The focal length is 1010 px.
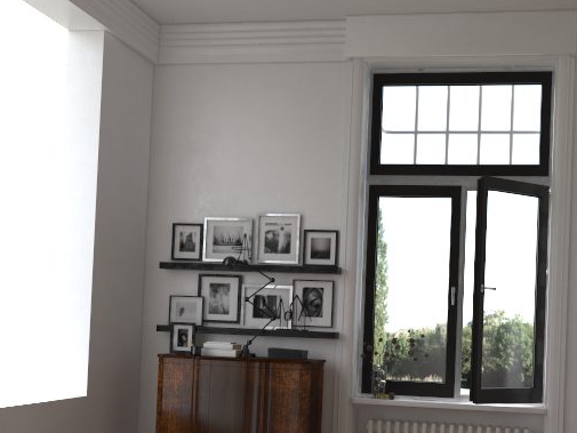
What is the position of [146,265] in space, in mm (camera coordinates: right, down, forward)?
(-1204, 421, 8657)

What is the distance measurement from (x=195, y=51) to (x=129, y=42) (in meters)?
0.69

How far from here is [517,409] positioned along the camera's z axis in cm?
775

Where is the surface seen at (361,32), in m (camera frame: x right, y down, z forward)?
(0.59, -1.48, 8.29)

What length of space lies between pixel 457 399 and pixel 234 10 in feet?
12.0

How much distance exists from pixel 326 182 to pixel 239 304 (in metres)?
1.24

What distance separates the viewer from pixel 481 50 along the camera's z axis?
8028mm

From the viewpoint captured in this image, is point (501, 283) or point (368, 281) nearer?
point (501, 283)

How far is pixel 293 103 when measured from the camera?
8504 millimetres

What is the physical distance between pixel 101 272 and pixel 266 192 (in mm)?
1551

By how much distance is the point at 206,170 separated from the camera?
863cm

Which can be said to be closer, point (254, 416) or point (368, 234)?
point (254, 416)

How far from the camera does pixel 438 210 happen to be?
8392mm

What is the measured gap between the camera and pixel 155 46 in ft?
28.7

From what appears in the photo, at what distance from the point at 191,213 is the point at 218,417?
1.86 m

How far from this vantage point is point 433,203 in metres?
8.41

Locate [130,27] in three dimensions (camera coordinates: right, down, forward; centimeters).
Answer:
(-125, -149, 823)

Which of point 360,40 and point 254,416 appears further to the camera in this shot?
point 360,40

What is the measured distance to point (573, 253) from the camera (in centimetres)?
782

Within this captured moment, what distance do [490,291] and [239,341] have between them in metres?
2.12

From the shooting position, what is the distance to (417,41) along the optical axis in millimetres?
8163
